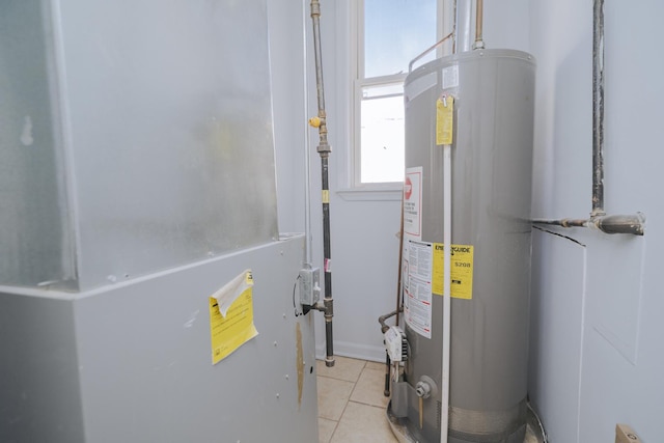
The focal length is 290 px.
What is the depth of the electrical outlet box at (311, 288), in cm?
83.7
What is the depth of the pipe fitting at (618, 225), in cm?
56.0
